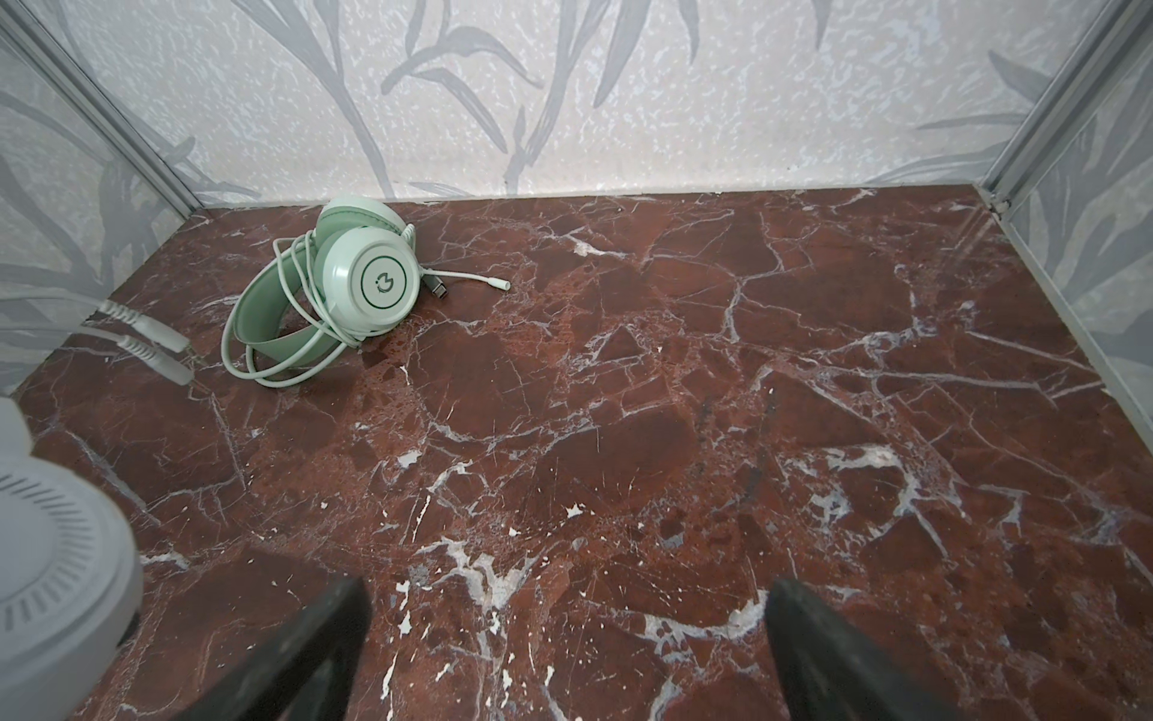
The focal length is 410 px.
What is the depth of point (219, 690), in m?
0.06
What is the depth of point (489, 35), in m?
0.47
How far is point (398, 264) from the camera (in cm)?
42.6
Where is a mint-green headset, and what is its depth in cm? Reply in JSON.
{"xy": [354, 268], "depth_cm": 38.9}
